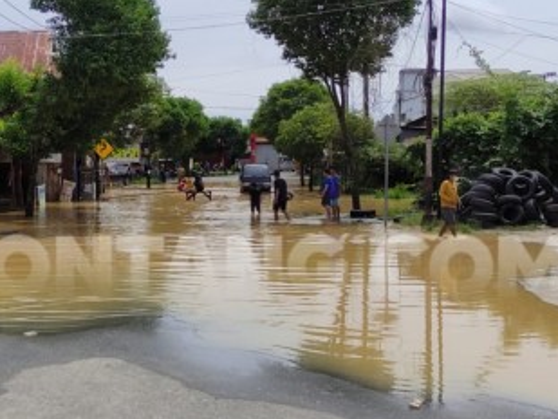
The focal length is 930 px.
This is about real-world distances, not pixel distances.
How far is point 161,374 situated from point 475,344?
3.39m

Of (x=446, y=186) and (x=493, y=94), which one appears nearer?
(x=446, y=186)

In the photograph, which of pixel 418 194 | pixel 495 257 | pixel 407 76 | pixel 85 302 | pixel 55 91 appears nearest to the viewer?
pixel 85 302

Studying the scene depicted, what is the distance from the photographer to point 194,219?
97.8ft

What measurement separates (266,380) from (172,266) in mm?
8552

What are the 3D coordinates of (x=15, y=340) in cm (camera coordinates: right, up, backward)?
(-253, -127, -871)

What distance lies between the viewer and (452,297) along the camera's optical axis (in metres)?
12.5

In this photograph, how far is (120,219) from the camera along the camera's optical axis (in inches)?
1167

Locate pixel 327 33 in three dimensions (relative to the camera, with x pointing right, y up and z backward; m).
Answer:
(1.57, 5.79, -30.97)

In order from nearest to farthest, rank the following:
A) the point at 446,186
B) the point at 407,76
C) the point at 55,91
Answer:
1. the point at 446,186
2. the point at 55,91
3. the point at 407,76

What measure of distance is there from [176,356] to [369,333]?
2.39 metres

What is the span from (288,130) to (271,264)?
4207 cm

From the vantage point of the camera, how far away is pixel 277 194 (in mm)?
29272

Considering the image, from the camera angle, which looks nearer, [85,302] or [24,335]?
[24,335]

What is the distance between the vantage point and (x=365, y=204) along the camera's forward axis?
38.0 m

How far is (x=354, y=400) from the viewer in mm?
6865

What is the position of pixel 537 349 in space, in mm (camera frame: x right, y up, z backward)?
(2391, -1311, -9083)

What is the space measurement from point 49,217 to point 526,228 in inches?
610

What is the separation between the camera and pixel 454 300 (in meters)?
12.2

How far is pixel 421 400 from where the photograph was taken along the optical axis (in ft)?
22.8

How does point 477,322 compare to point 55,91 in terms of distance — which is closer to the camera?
point 477,322

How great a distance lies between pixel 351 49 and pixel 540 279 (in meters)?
17.8

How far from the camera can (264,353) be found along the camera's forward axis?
8.52 meters
